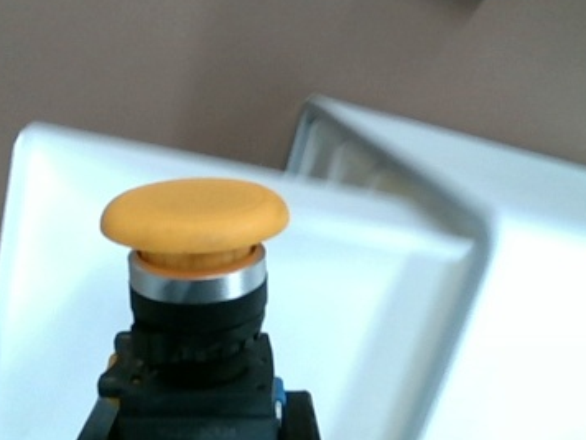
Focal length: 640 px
How long is the yellow button at 185,223 in actual size in metres? Leave out the unit. 0.037
